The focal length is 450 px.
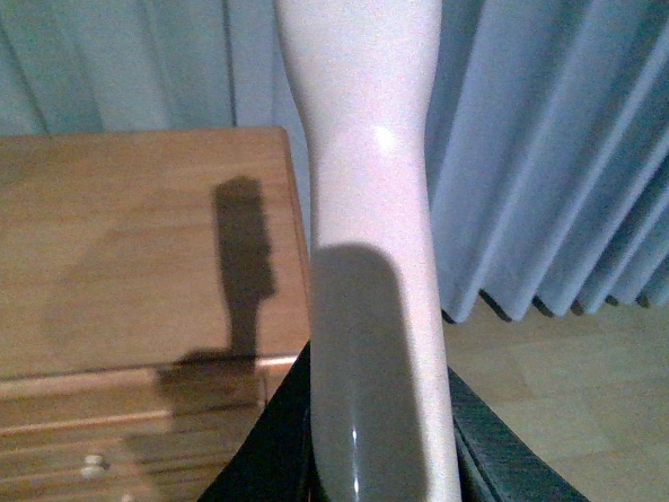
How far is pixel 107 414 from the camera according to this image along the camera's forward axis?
0.392 meters

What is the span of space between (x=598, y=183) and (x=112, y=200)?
85.4cm

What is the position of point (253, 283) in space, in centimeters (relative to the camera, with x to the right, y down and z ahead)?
(-8.1, 3.3, 44.7)

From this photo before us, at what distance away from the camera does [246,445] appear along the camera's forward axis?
67 mm

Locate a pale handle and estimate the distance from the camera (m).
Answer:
(361, 147), 0.083 m

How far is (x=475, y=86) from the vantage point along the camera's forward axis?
2.217ft

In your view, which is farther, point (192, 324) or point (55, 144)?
point (55, 144)

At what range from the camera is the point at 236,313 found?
41.8cm

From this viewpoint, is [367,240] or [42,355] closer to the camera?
[367,240]

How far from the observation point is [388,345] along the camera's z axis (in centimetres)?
7.2

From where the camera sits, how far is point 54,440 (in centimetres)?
40.8

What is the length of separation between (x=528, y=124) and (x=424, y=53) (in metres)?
0.741

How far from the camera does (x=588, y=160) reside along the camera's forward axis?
0.806 metres

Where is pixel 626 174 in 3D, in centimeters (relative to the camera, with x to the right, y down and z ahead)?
(54.9, -14.4, 84.6)

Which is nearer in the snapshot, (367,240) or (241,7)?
(367,240)

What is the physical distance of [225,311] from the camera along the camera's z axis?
16.44 inches

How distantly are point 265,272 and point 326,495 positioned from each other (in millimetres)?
398

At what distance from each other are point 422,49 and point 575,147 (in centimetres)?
84.8
